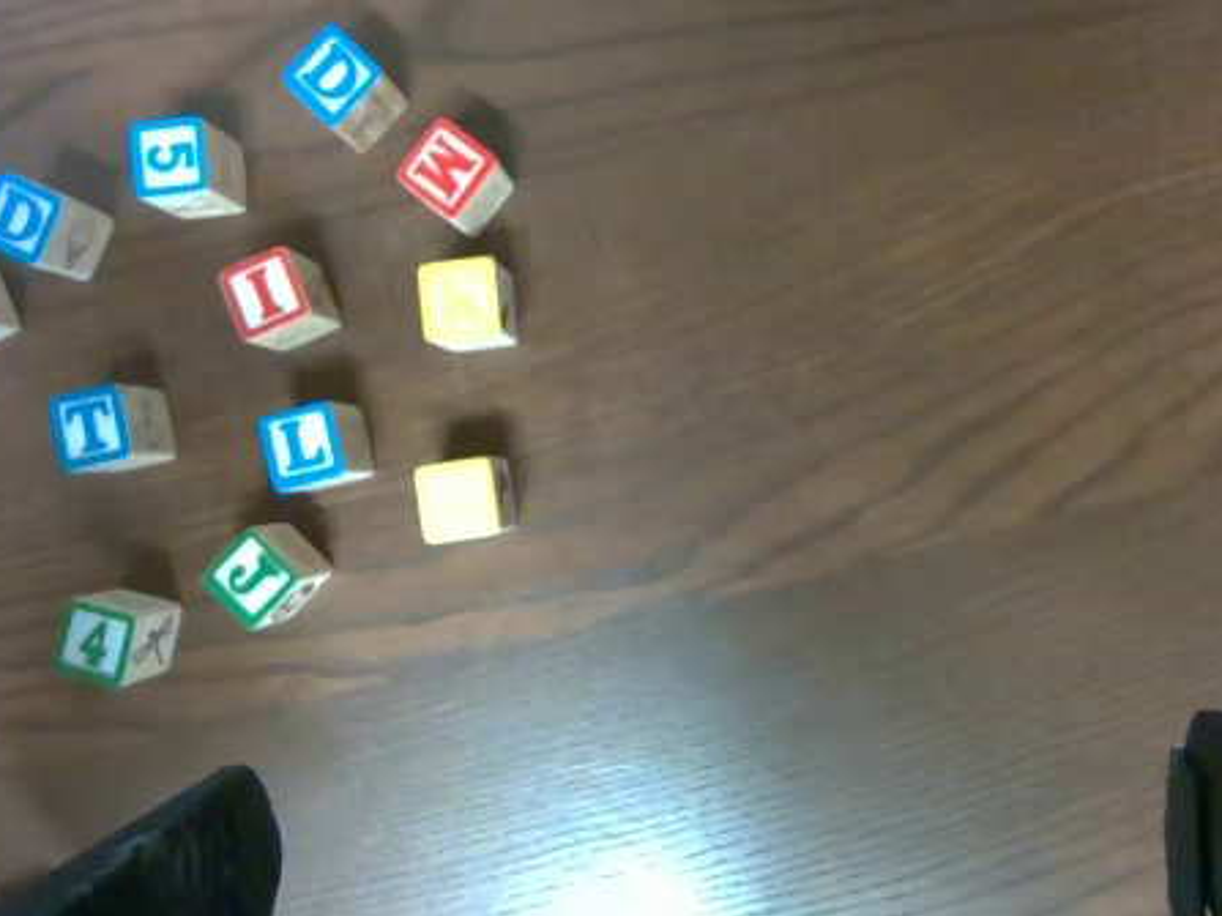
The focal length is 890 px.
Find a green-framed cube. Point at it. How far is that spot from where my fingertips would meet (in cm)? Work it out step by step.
Where the fingertips would meet: pixel (695, 814), depth ≈ 9.5 cm
Green-framed cube: pixel (272, 572), depth ≈ 35.1 cm
Ahead = object depth − fingertip depth = 35.1 − 9.5 = 25.6 cm
Right of the fingertips ≈ -16.8 cm
Down from the fingertips ≈ -0.1 cm
Straight-line distance = √(ahead² + right² + down²) = √(25.6² + (-16.8)² + (-0.1)²) = 30.6 cm
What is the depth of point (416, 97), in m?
0.38
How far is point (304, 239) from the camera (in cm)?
37.9
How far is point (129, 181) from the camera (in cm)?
38.1
